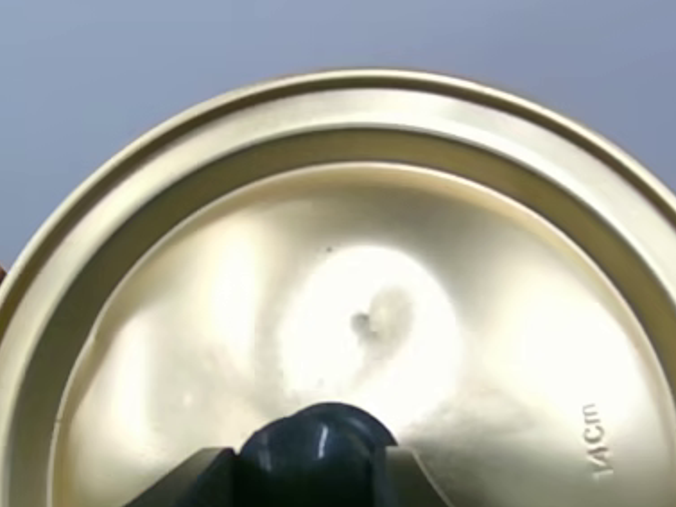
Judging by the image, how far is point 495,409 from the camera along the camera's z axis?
0.14 meters

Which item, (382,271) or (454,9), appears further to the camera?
(454,9)

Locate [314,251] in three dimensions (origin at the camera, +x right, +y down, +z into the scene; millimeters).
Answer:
(-5, 0, 152)

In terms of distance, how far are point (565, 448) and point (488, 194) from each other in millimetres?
54

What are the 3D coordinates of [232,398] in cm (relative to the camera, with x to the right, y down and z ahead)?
(-2.2, 3.1, 14.6)

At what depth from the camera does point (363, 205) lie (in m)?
0.15

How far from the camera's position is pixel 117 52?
334 millimetres

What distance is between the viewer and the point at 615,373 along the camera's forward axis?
133mm

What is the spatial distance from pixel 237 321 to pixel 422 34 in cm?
17.5

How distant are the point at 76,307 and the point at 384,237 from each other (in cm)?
6.9

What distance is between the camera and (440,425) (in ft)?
0.45

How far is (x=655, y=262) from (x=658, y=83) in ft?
0.53

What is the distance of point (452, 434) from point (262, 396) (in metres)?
0.04

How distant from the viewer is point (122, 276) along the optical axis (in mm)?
159

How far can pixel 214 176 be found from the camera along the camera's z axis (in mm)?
156

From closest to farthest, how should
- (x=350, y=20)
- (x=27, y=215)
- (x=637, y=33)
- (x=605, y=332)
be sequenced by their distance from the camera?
(x=605, y=332) < (x=637, y=33) < (x=350, y=20) < (x=27, y=215)

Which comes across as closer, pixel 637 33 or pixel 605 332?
pixel 605 332

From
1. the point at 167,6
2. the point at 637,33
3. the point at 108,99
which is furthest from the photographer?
the point at 108,99

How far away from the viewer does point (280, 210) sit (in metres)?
0.15

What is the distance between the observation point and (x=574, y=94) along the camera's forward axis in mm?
276

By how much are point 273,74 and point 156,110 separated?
0.220 feet

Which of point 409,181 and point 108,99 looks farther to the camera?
point 108,99

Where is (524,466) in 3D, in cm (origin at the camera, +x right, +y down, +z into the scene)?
(3.6, 4.2, 13.1)
